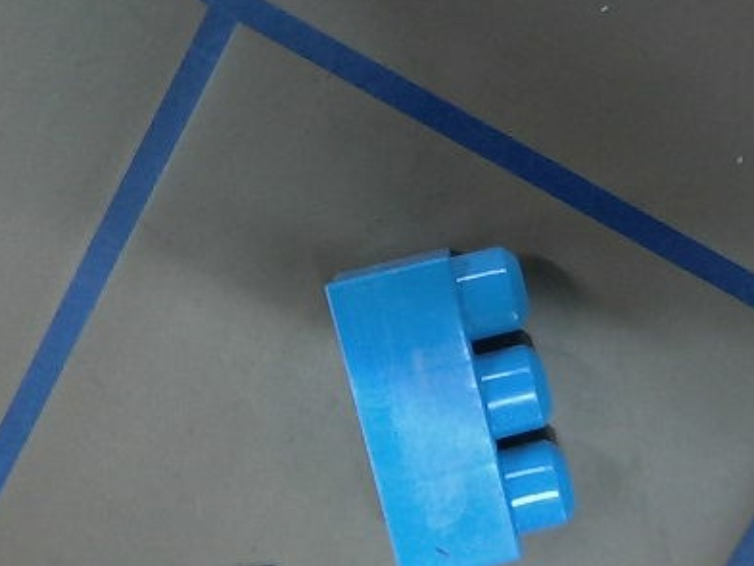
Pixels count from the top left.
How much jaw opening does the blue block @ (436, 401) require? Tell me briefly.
Just about 2.2 in.
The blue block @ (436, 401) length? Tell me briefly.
3.8 in.
